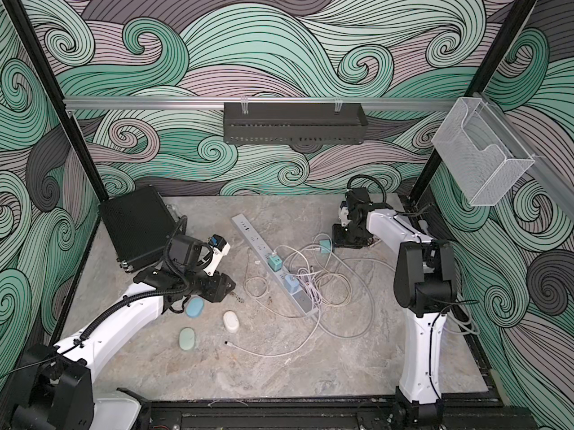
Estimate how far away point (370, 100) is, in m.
0.969
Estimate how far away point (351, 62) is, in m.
0.899
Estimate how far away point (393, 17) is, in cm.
81.9
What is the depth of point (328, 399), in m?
0.813
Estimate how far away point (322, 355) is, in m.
0.861
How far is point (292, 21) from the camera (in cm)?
82.0
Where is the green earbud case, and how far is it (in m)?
(187, 336), 0.875 m
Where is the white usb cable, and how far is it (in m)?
(287, 315), 0.933 m
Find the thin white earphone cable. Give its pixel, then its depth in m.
(244, 279), 1.007 m
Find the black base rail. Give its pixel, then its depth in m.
(368, 421), 0.752 m
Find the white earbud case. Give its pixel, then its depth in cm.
(231, 320), 90.2 cm
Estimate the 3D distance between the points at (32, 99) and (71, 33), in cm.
19.8
